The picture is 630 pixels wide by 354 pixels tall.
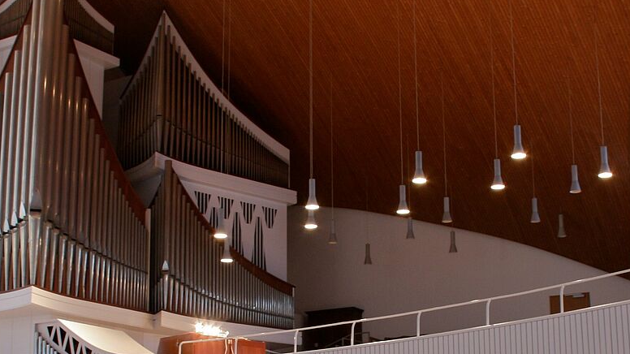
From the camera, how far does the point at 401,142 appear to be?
19874 mm

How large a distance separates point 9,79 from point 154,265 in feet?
12.7

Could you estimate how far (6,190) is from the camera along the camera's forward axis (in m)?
15.9

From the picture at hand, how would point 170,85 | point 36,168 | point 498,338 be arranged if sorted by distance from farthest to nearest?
point 170,85
point 36,168
point 498,338

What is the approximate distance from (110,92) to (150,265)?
15.4 feet

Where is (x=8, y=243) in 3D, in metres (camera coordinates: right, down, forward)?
(-4.64, 1.01, 15.48)

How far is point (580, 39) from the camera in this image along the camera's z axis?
15.7 metres

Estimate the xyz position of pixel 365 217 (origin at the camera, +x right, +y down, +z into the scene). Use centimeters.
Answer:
(117, 93, 2293)

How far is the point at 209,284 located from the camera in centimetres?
1782

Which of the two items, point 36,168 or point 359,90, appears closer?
point 36,168

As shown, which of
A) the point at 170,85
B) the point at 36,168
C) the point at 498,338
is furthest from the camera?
the point at 170,85

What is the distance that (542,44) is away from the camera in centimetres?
1601

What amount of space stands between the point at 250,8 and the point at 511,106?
506cm

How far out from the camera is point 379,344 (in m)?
12.6

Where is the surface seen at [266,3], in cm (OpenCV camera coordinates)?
(-86, -310, 1797)

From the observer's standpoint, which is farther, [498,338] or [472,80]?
[472,80]

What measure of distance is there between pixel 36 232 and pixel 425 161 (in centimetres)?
806

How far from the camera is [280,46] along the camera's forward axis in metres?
18.8

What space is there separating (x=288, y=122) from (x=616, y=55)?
286 inches

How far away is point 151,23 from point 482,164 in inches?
278

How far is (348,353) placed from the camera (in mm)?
12914

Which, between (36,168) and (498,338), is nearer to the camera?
(498,338)

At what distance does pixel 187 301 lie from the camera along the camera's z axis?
17294 mm
